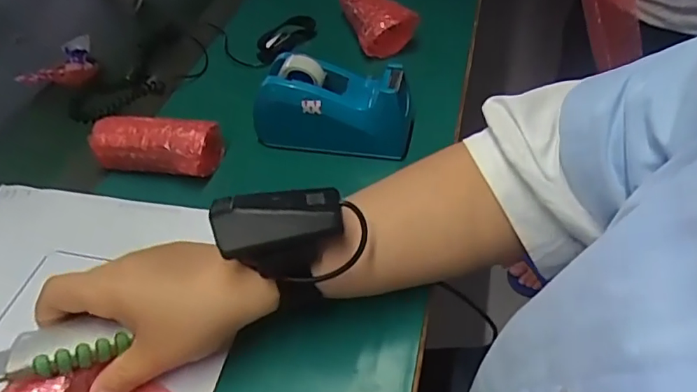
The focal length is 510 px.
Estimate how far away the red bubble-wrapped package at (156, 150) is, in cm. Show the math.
Edge pixels: (88, 141), (224, 150)
Real span ≈ 12.1 cm
Span in pixels = √((224 − 88)² + (150 − 141)²) = 136 px
Distance from the camera = focal length × real span ÷ span in pixels = 510 × 12.1 ÷ 136 = 45.4 cm
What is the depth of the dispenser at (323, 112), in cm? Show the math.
Edge pixels: (255, 98), (413, 115)
Real span ≈ 14.5 cm
Span in pixels = √((413 − 255)² + (115 − 98)²) = 159 px
Distance from the camera = focal length × real span ÷ span in pixels = 510 × 14.5 ÷ 159 = 46.5 cm
